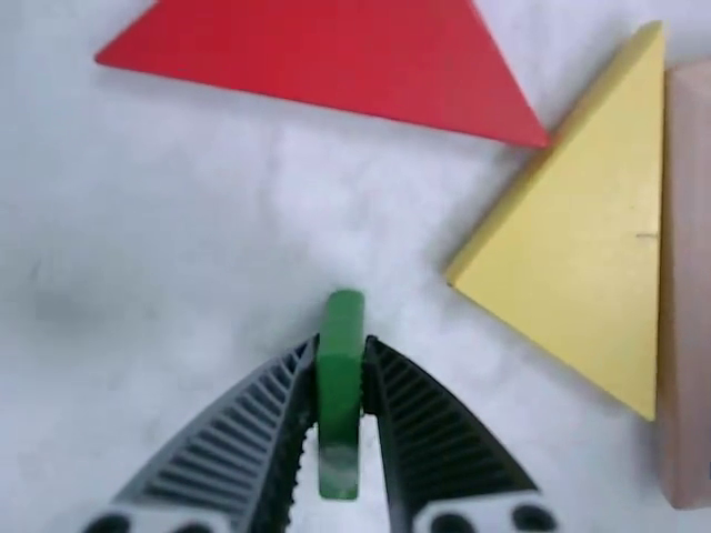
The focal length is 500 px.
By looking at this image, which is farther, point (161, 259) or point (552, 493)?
point (552, 493)

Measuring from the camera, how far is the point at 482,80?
95mm

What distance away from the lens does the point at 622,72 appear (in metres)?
0.10

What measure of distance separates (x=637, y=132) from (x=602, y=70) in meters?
0.01

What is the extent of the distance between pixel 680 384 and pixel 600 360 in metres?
0.02

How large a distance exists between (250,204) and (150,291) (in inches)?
1.31

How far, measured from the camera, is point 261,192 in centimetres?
11.2

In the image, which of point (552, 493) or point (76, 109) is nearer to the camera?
point (76, 109)

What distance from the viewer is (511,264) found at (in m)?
0.11

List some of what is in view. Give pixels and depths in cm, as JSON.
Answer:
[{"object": "tray", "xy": [683, 277], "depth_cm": 11.6}]

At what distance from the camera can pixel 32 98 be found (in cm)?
10.4

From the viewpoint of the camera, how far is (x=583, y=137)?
0.10m

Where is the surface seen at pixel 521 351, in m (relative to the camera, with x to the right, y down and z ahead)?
(0.042, 0.021, 0.128)

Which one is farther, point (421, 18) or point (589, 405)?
point (589, 405)

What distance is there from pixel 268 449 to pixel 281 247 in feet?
0.15

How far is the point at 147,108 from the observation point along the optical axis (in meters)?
0.10

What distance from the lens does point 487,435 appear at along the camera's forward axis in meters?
0.09

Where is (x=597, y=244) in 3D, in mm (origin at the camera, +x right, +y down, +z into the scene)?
(52, -5, 109)
